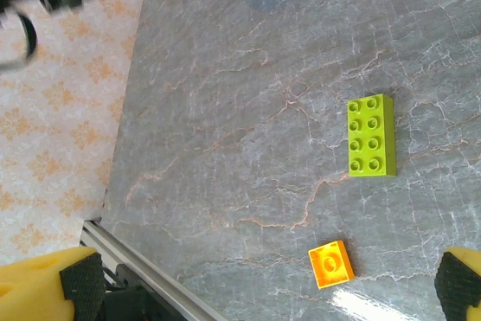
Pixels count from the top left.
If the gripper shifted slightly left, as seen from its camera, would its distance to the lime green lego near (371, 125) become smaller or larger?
larger
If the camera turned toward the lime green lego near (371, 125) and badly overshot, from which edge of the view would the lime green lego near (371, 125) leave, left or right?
left
